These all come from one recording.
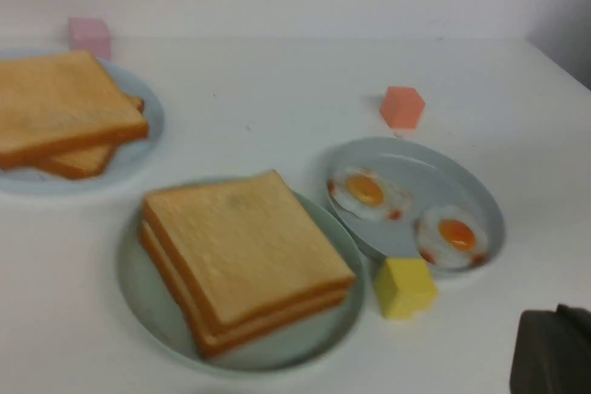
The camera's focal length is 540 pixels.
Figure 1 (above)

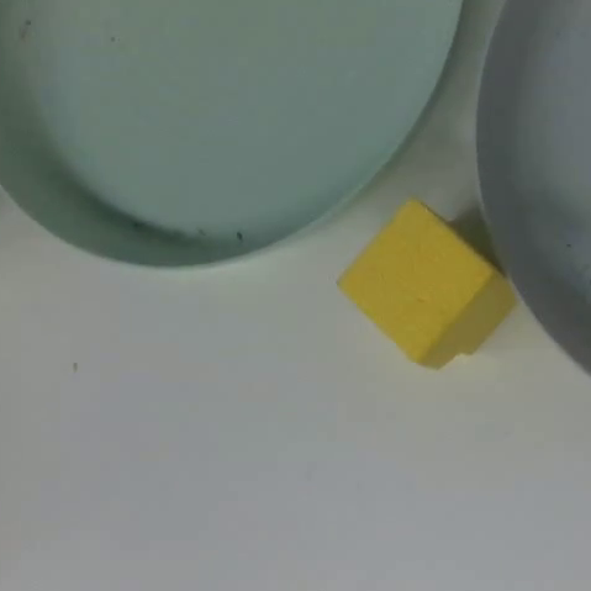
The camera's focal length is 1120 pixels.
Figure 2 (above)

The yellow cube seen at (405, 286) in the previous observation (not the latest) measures 47 millimetres across.
